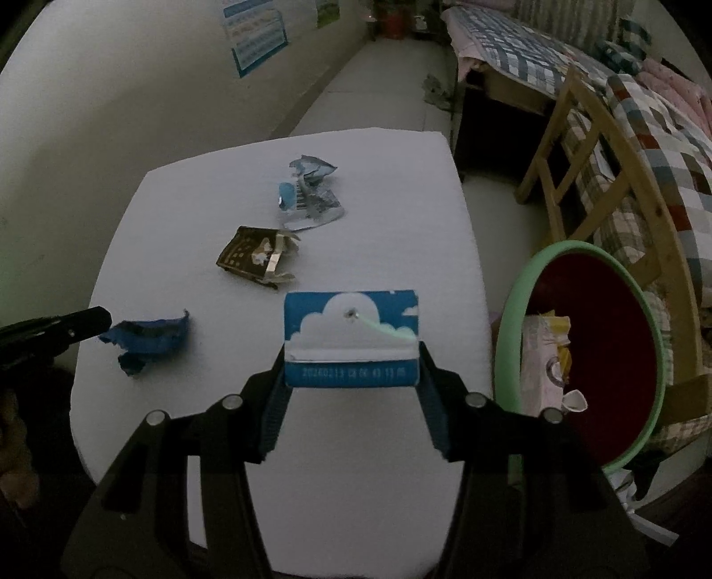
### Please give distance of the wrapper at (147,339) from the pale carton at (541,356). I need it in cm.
40.8 cm

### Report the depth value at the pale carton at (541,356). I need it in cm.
23.3 cm

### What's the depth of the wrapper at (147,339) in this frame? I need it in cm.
21.3 cm

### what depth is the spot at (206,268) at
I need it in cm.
27.7 cm

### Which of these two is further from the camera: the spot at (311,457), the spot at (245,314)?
The spot at (245,314)

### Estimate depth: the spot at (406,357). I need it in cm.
9.1 cm

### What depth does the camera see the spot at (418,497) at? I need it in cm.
16.5 cm

